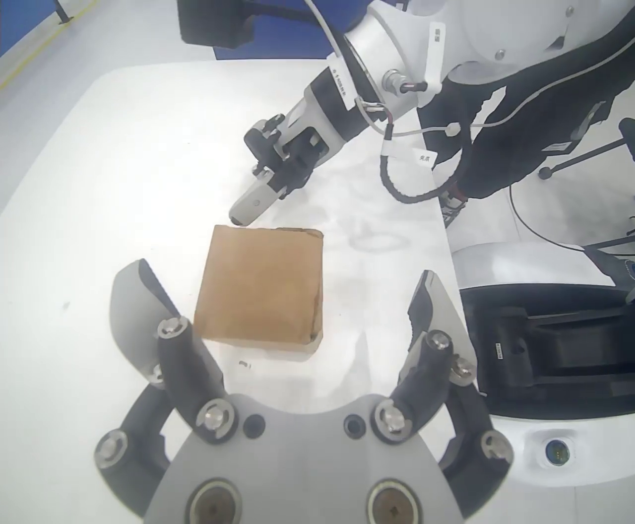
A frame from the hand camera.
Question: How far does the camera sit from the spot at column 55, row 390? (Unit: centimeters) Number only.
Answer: 20.9

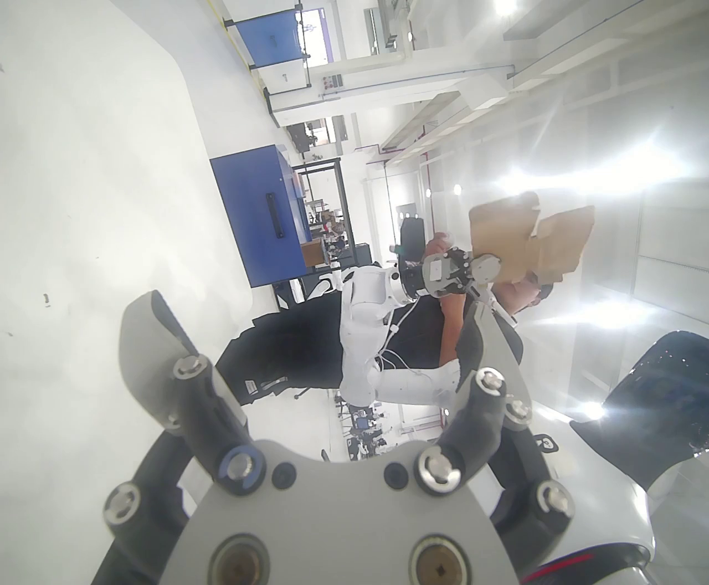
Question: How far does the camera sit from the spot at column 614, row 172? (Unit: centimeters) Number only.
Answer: 377.3

